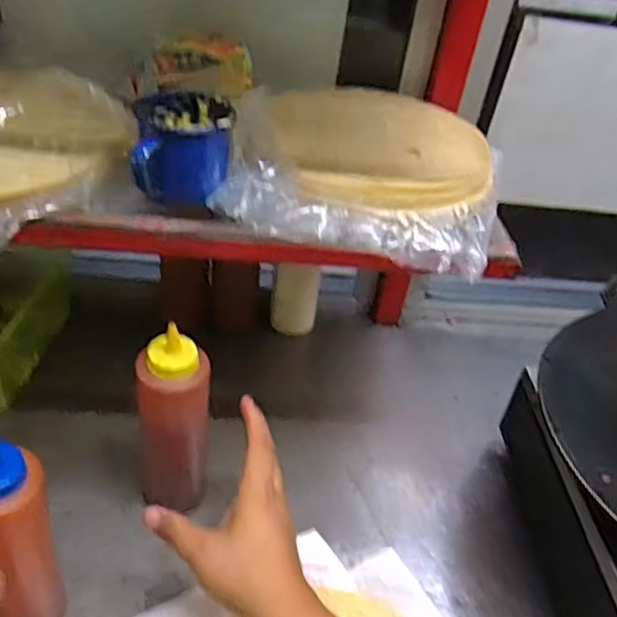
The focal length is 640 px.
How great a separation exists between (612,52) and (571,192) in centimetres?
16.1

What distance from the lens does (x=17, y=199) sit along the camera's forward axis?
46.2 centimetres

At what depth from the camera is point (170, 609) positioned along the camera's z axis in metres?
0.552

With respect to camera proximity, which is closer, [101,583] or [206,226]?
[206,226]

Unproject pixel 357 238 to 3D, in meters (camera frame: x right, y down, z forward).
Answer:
(0.037, -0.053, 0.489)

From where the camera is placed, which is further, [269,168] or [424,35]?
[424,35]

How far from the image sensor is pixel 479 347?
2.936ft

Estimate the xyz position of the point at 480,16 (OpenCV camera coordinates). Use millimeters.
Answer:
(171, -291, 643)

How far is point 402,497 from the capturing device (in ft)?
2.215

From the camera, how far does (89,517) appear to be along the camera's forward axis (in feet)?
2.023

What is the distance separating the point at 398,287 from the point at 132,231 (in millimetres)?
466

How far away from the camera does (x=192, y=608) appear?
554 millimetres

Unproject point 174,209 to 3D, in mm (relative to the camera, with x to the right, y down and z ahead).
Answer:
(-103, -76, 496)

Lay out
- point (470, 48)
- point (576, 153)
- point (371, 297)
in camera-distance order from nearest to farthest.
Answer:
point (470, 48) < point (576, 153) < point (371, 297)

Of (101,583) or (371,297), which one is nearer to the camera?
(101,583)

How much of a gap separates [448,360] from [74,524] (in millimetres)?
505

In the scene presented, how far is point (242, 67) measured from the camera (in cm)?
57.5

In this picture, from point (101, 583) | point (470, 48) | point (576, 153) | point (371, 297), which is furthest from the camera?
point (371, 297)

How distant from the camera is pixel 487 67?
2.261ft

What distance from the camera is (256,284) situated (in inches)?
32.73

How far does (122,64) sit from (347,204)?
0.298 m

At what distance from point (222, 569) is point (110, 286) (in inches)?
21.09

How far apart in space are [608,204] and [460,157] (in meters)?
0.319
